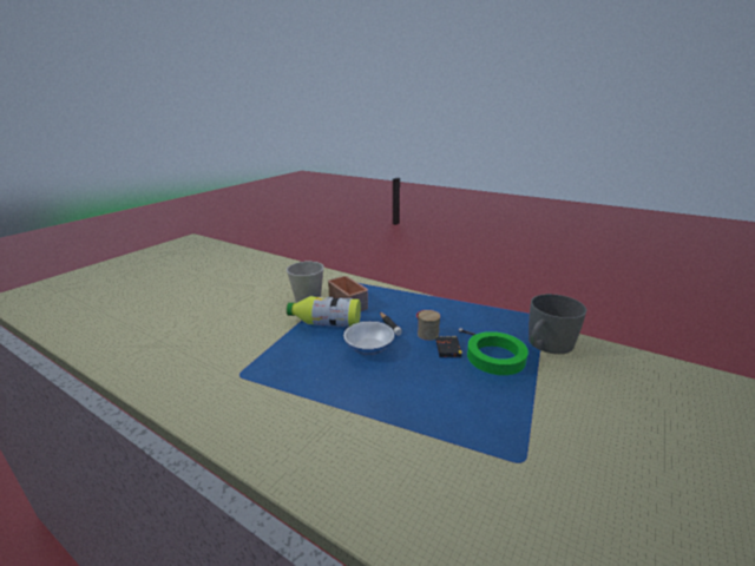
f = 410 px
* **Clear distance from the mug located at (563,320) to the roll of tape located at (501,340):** 1.1 cm
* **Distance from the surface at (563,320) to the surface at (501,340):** 11.7 cm
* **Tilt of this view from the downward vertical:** 65°
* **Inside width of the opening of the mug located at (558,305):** 9.4 cm
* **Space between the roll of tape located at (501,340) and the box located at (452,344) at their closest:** 1.1 cm
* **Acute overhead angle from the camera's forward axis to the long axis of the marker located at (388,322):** 24°
